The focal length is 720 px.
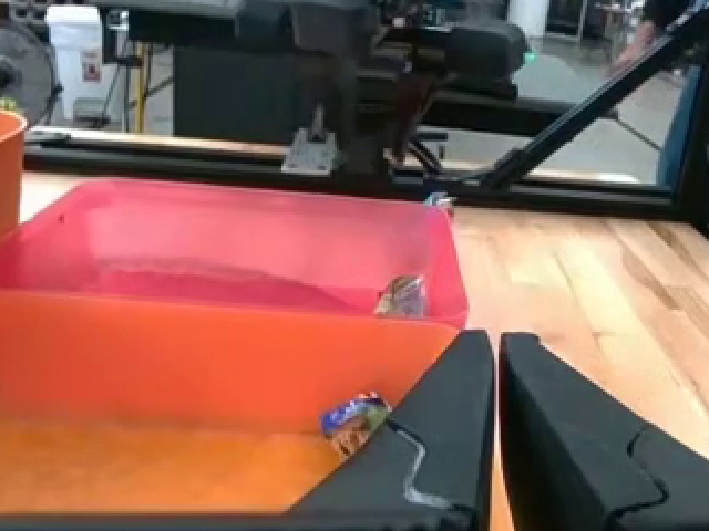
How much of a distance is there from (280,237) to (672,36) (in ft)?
1.460

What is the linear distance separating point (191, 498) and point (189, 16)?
2.686 feet

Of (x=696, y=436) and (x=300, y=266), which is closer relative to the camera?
(x=696, y=436)

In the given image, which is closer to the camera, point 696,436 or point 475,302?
point 696,436

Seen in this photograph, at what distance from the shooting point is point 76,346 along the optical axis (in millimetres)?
364

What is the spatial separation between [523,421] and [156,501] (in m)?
0.288

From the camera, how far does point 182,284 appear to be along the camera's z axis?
528 millimetres

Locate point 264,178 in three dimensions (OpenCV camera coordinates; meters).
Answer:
(-0.088, -0.088, 0.727)

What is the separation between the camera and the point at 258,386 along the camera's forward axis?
36.9 centimetres

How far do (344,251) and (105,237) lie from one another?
167 millimetres

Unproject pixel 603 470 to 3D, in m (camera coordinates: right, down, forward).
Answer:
(0.023, 0.019, 0.064)

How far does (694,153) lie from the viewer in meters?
0.702

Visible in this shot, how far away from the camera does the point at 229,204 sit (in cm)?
52.2

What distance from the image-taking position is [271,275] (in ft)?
1.779

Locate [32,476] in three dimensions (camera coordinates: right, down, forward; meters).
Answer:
(-0.146, 0.096, 0.346)

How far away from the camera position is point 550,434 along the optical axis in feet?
0.238

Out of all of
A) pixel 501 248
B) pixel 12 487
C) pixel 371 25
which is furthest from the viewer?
pixel 501 248

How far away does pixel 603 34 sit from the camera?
13.169 ft

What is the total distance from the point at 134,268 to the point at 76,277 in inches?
2.02

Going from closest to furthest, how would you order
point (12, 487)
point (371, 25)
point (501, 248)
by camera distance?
point (12, 487), point (371, 25), point (501, 248)

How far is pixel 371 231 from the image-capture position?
20.36 inches

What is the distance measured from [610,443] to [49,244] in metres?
0.436

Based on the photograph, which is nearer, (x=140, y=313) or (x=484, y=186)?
(x=140, y=313)
